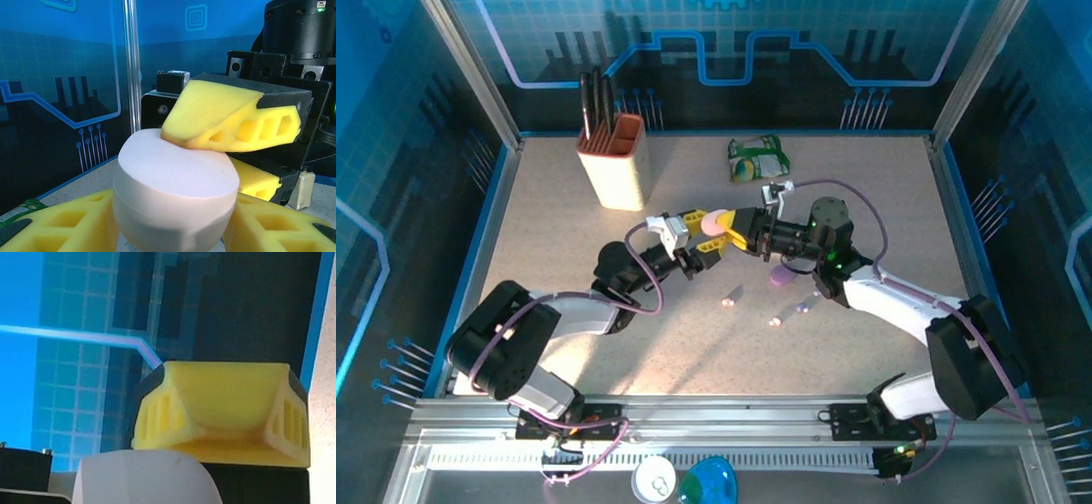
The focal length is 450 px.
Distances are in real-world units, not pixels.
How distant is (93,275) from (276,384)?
1.937 ft

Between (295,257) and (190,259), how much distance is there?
163 millimetres

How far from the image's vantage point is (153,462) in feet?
0.254

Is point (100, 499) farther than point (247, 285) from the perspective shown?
No

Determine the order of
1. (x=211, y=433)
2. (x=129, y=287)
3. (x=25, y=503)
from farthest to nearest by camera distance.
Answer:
(x=129, y=287)
(x=25, y=503)
(x=211, y=433)

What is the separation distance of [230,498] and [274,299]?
22.92 inches

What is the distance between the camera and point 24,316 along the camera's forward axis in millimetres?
670

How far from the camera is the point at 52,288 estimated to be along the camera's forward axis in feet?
2.188

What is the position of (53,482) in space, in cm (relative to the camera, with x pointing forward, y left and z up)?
(17.5, 4.5, -4.1)

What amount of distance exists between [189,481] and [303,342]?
0.681 meters

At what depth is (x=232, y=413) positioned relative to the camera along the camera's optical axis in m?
0.107

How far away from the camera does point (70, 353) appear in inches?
26.99

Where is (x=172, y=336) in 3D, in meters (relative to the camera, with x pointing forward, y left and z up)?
(0.696, -0.006, 0.063)

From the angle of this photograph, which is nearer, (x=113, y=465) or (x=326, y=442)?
(x=113, y=465)

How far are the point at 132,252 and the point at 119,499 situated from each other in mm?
635

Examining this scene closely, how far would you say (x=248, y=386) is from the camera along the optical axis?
116 millimetres

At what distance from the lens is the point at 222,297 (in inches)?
27.28

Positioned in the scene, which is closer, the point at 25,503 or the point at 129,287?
the point at 25,503

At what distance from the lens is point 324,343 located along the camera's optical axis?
0.626 meters

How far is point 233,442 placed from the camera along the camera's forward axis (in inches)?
4.07

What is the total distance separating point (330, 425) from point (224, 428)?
1.703 feet

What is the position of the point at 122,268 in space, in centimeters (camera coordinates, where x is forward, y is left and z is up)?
(67.2, 6.7, 16.2)

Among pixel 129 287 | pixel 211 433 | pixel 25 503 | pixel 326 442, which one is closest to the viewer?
pixel 211 433
